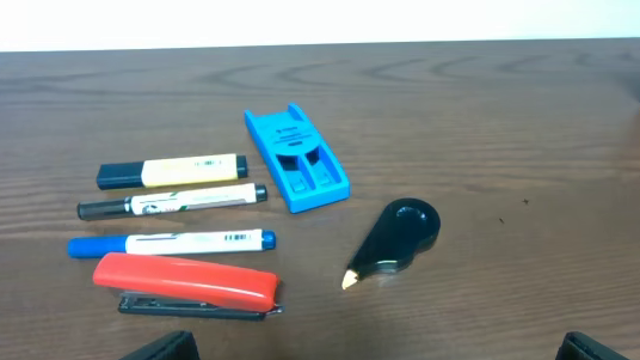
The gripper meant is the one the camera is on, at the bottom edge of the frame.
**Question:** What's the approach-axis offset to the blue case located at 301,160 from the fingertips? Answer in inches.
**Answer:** About 9.8 inches, forward only.

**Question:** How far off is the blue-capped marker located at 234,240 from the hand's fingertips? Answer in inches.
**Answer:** That's about 8.2 inches.

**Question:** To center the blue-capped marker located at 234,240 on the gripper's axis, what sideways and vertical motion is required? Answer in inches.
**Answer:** It's 3.9 inches to the left and 2.6 inches down in the gripper's frame.

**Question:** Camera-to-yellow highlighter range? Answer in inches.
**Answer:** Somewhere near 12.6 inches.

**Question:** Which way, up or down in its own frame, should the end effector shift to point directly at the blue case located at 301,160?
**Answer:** In the tool frame, the vertical direction toward the blue case located at 301,160 is down.

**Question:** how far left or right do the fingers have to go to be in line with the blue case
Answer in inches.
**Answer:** 2.5 inches to the left, roughly.

